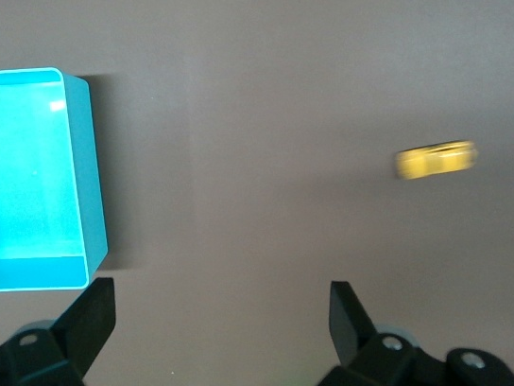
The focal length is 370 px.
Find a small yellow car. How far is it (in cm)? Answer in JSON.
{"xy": [452, 156], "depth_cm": 59.0}
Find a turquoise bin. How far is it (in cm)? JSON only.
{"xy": [23, 219], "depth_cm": 63.1}
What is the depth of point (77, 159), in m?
0.525
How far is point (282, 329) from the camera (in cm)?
65.6
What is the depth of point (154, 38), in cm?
57.7
